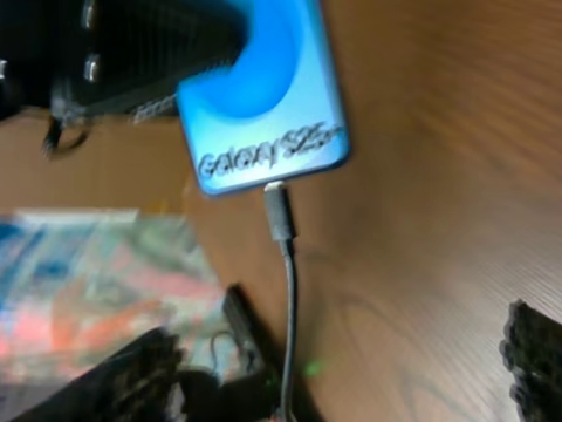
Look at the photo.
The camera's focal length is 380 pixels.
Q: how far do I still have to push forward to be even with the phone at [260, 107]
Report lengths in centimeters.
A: 8.5 centimeters from the fingertips.
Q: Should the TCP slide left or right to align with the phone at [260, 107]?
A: Confirmed: left.
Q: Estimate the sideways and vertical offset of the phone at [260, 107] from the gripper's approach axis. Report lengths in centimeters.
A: Go 2.7 centimeters left and 4.5 centimeters up.
